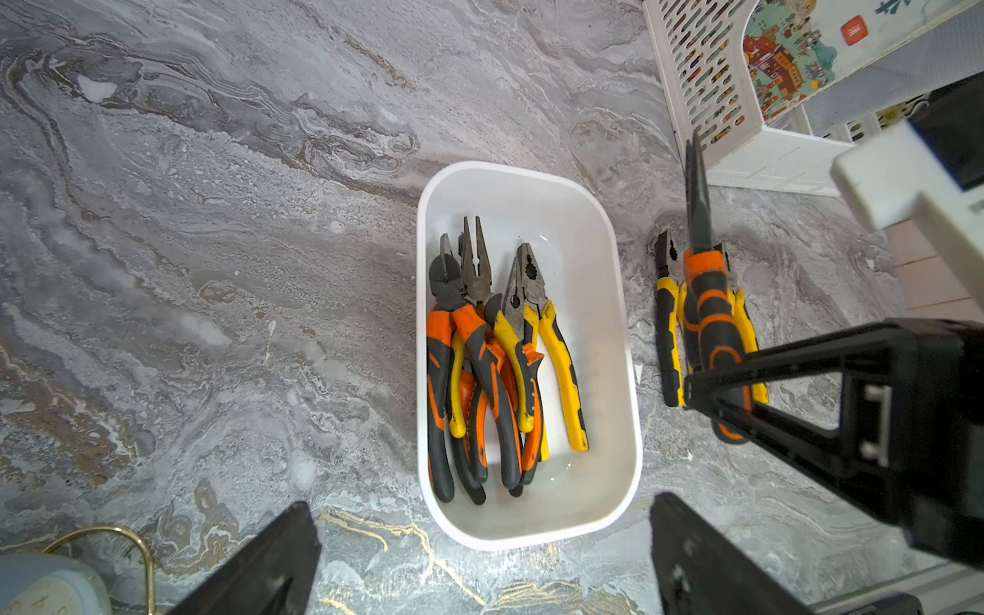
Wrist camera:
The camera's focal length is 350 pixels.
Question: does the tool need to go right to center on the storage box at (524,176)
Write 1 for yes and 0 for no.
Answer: 1

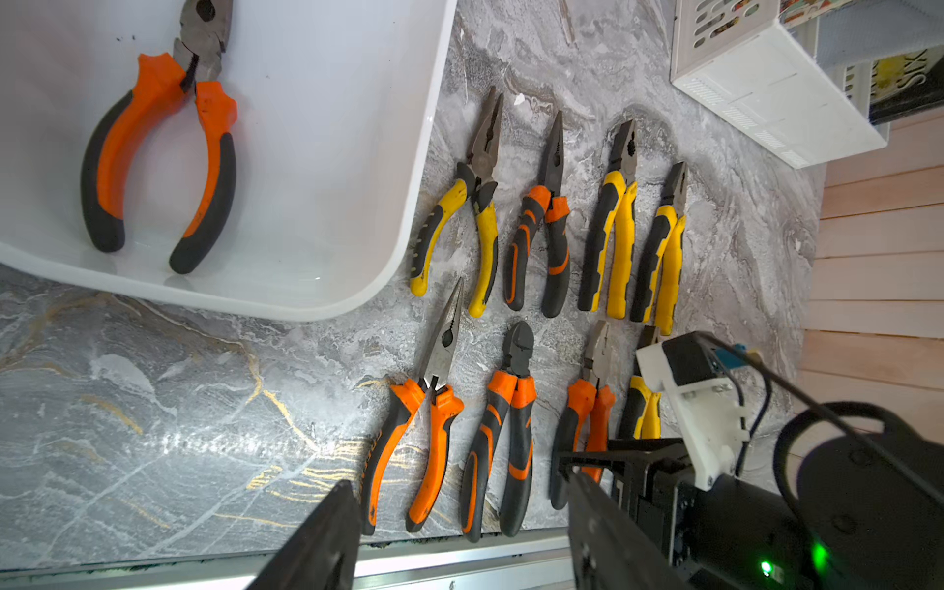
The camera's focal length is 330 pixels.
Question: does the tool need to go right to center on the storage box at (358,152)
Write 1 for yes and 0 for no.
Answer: 0

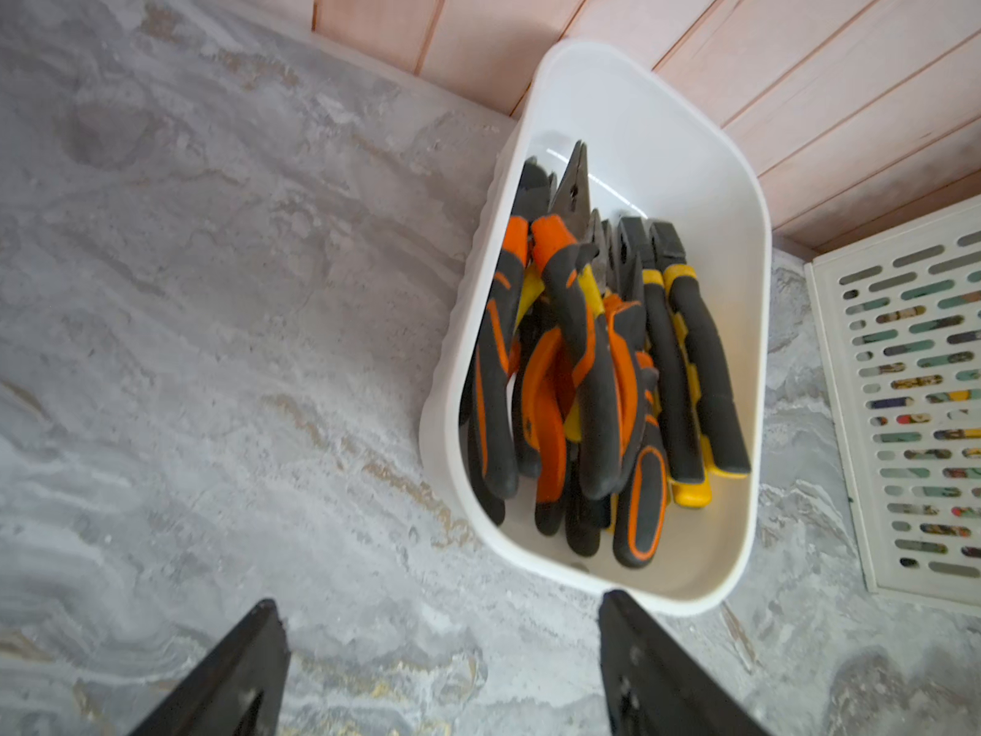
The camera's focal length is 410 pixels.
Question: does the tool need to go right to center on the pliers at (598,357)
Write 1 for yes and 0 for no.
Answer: 1

